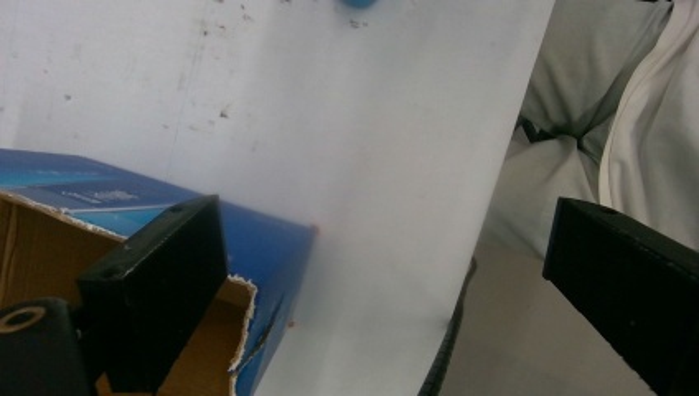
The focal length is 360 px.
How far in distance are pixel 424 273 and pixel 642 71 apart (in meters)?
0.335

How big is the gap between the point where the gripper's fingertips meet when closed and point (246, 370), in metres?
0.137

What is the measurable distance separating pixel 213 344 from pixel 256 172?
0.498 feet

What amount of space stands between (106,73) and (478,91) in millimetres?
346

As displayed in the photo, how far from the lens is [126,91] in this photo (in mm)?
336

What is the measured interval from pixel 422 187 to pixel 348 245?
0.086m

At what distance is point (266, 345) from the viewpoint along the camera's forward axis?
22.3cm

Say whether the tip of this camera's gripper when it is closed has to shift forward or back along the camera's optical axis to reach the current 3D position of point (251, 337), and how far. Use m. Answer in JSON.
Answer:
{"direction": "forward", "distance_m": 0.072}

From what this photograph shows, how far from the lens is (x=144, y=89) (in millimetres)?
334

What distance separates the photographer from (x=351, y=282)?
1.101 feet

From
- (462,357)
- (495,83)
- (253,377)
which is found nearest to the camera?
(253,377)

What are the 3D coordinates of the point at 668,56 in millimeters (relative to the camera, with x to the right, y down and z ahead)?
(345, -153, 386)

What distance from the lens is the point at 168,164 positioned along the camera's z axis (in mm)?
338

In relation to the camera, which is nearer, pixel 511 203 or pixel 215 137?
pixel 215 137

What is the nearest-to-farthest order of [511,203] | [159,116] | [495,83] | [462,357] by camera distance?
[495,83] < [159,116] < [511,203] < [462,357]

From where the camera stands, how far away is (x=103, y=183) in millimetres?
256

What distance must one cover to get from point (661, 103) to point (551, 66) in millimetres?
126

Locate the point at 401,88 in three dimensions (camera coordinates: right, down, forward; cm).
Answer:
(4.6, -9.8, 31.9)

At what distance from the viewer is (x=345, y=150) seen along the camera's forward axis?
1.071ft

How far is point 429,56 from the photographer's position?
316 mm

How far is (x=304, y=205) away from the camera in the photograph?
0.333 metres

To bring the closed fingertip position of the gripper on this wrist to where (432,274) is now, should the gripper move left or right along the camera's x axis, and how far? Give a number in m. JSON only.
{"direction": "right", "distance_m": 0.067}

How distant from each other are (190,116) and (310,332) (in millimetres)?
234

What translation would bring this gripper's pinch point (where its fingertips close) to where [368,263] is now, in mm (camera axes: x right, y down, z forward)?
(8, 53, 220)

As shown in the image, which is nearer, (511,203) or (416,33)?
(416,33)

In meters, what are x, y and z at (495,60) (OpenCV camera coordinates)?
(0.128, -0.121, 0.313)

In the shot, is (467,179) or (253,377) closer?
(253,377)
